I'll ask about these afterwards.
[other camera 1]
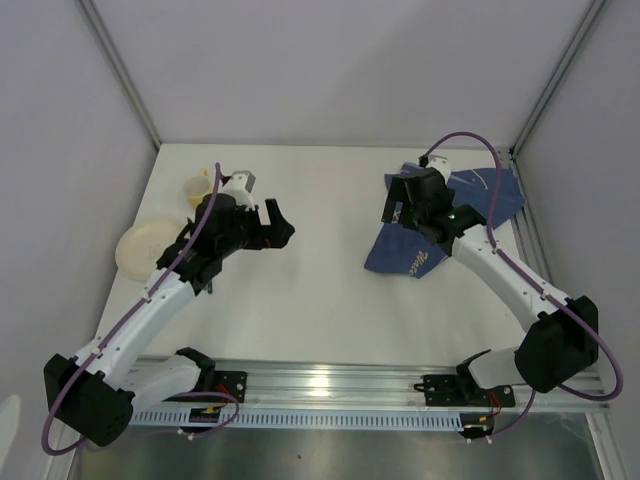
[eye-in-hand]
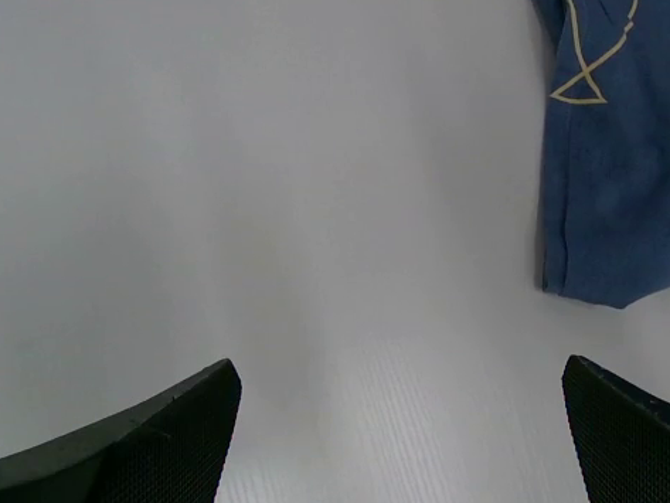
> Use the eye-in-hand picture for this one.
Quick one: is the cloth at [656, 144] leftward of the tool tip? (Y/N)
N
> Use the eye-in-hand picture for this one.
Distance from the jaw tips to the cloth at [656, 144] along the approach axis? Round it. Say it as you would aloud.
thirty-three centimetres
